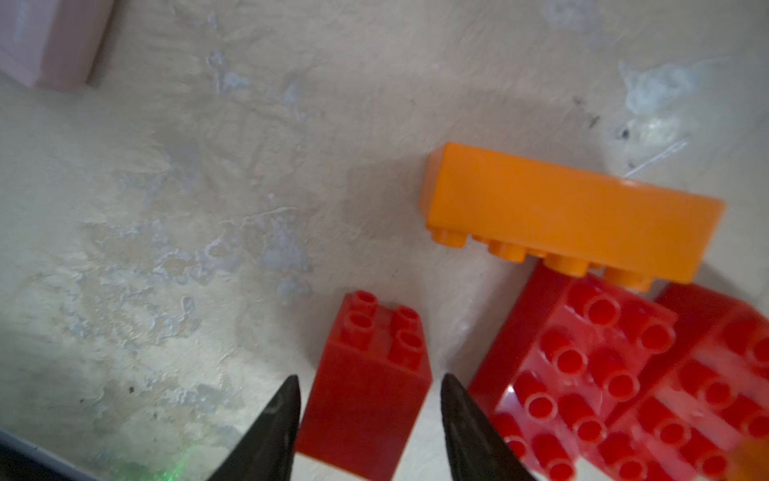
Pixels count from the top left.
Q: After a 90-degree counterclockwise rotation of the image, is the orange brick @ (570, 213) positioned below or above the small red brick @ (365, 399)?
A: Above.
Q: Nudge the small red brick @ (365, 399) a little rightward in the picture: are the orange brick @ (570, 213) and the small red brick @ (365, 399) then closer together or further apart?
A: Closer together.
Q: Suppose the photo is turned upside down. Does the small red brick @ (365, 399) end up nearer the bottom than the orange brick @ (570, 213)?
A: No.
